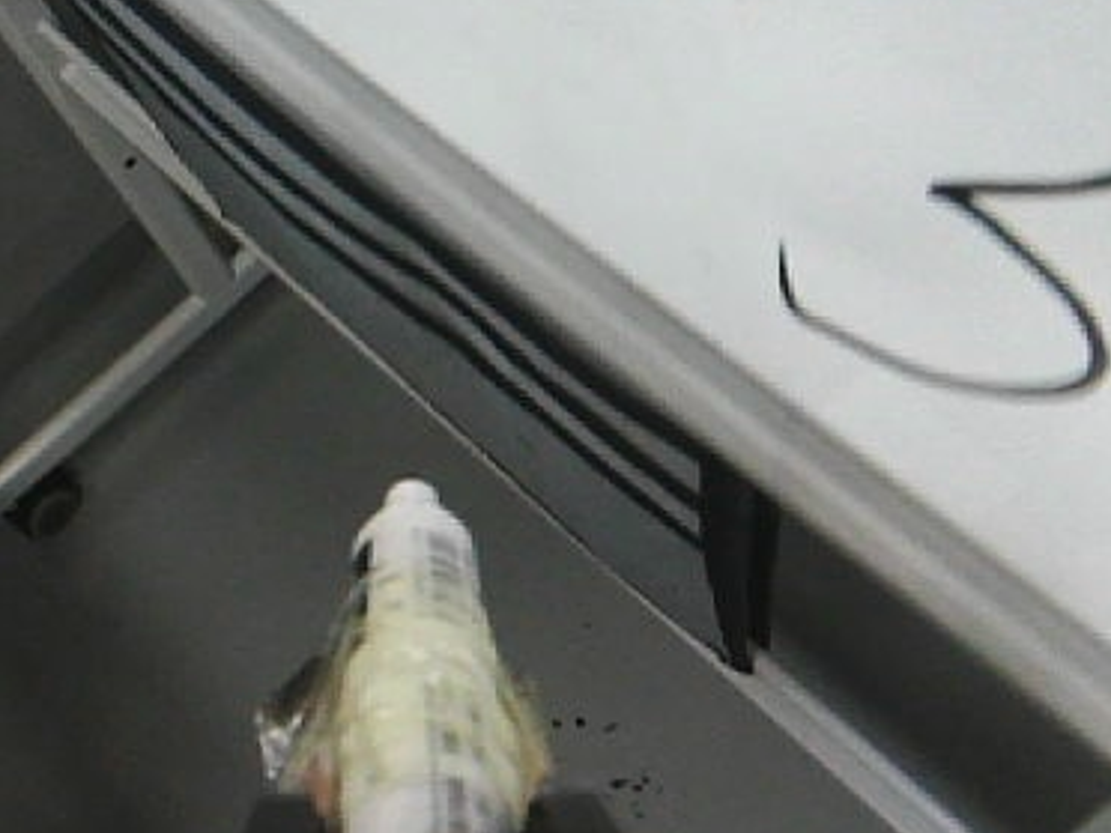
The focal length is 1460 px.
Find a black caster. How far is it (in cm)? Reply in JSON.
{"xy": [49, 503], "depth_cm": 124.7}
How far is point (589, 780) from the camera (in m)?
1.096
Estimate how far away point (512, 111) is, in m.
0.308
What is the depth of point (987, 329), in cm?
24.8
